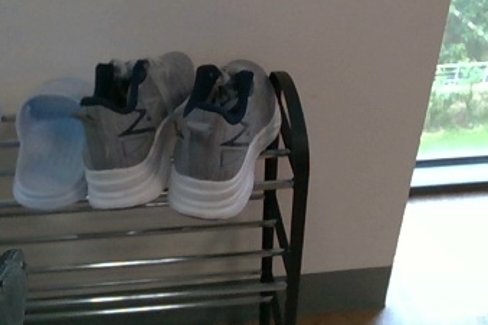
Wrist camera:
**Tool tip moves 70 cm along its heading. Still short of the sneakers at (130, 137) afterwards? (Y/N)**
N.

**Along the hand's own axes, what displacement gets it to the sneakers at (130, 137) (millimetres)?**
89 mm to the left; 183 mm down; 369 mm forward.

